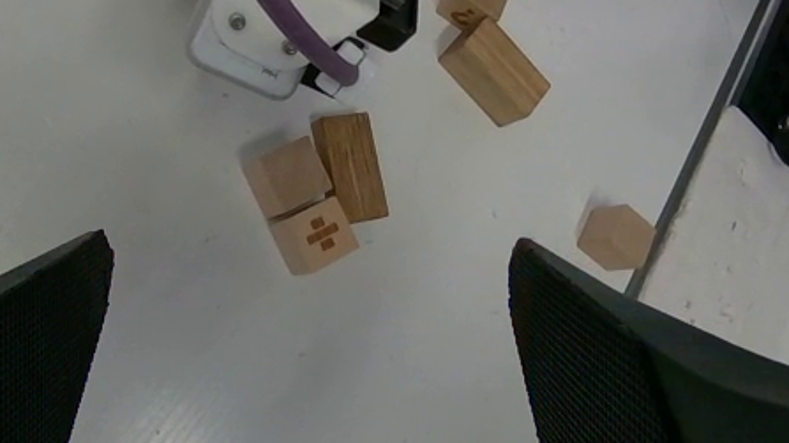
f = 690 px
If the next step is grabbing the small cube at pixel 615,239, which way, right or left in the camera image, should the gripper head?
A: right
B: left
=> A
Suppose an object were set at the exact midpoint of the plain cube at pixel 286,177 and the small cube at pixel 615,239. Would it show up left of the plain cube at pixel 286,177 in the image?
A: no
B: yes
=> A
